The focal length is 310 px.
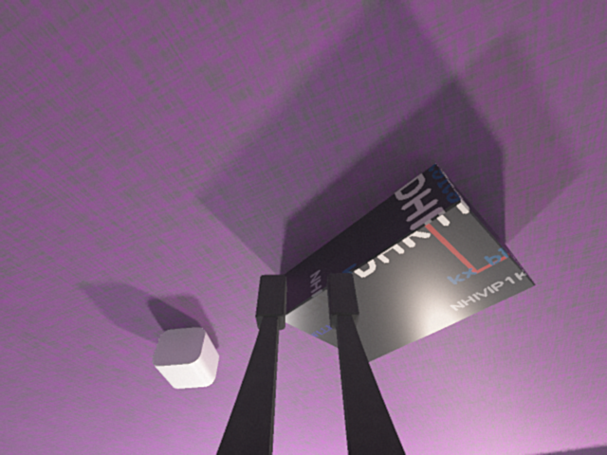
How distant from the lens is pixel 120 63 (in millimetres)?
106

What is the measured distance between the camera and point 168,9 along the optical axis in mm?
97

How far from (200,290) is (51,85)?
0.392ft

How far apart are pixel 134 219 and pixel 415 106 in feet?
0.441

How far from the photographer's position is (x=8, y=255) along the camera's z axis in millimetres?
164

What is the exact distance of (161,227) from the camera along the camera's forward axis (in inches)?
6.07

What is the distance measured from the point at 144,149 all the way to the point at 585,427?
1.800 ft

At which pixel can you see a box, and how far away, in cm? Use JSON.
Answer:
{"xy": [408, 268], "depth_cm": 13.7}

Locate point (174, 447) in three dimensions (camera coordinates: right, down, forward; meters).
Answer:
(-0.158, 0.269, 0.383)

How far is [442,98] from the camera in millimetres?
117

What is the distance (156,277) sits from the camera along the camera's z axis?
0.585ft

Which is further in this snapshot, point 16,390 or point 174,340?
point 16,390

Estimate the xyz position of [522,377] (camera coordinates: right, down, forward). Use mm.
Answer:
(196, 135, 281)

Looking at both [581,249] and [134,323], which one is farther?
[134,323]

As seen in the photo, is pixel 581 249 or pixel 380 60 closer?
pixel 380 60

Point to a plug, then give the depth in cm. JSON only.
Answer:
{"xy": [186, 357], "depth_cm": 19.6}

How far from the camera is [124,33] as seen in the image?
101mm

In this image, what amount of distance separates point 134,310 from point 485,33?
22.4cm

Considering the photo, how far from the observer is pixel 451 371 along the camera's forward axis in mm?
268
